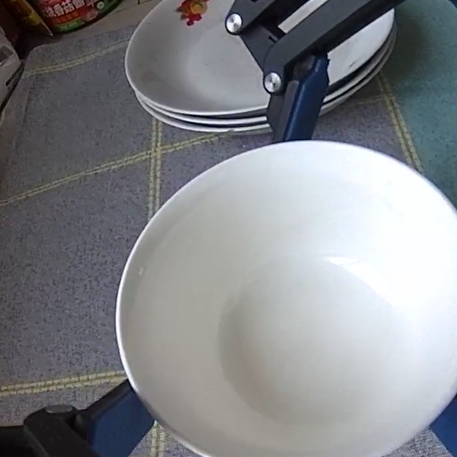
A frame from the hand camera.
* **the grey checked cloth at (56, 218) camera distance:** 30.6 centimeters
* **white bowl (x, y):** (299, 310)
